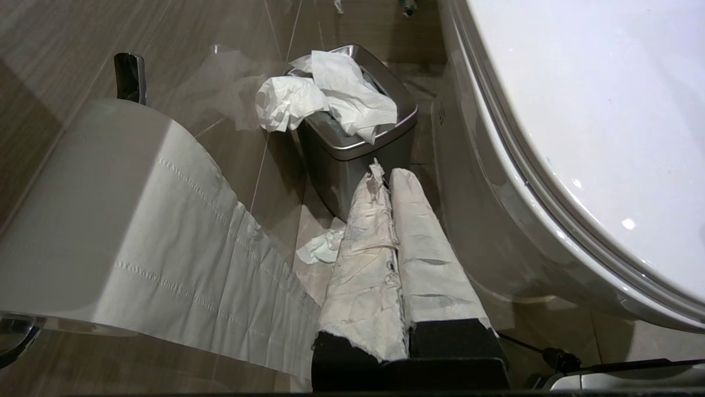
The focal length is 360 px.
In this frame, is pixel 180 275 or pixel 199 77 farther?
pixel 199 77

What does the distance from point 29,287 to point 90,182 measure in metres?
0.05

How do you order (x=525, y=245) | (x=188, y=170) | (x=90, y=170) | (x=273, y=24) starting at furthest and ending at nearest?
1. (x=273, y=24)
2. (x=525, y=245)
3. (x=188, y=170)
4. (x=90, y=170)

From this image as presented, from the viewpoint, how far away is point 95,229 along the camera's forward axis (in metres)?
0.15

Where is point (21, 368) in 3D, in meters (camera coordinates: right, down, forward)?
(-0.187, 0.092, 0.203)

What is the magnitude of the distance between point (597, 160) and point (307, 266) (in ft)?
1.90

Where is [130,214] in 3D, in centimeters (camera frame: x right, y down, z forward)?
(-9.7, 0.4, 15.7)

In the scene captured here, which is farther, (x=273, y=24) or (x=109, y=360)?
(x=273, y=24)

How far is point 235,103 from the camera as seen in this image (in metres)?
0.47

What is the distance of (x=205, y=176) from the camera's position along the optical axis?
0.21m

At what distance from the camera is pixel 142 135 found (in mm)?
170

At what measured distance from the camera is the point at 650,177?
1.074 ft

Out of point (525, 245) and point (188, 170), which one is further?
point (525, 245)

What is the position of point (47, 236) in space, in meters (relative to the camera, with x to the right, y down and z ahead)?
(-0.121, 0.013, 0.142)

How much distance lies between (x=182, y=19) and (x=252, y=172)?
0.24m

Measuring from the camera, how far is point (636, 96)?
36.9 cm

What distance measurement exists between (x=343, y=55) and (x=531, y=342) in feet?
2.11

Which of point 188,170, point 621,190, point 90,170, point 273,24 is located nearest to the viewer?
point 90,170

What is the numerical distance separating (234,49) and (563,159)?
0.40m

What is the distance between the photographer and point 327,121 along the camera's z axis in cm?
59.0

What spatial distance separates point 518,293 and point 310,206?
48.2 cm

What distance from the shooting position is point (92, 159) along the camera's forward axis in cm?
15.7

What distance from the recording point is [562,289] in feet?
1.44
